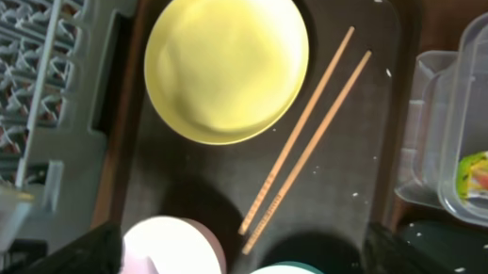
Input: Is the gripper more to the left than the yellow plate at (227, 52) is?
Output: Nope.
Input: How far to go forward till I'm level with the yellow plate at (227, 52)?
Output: Roughly 281 millimetres.
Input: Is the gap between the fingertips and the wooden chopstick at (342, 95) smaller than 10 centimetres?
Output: Nope.
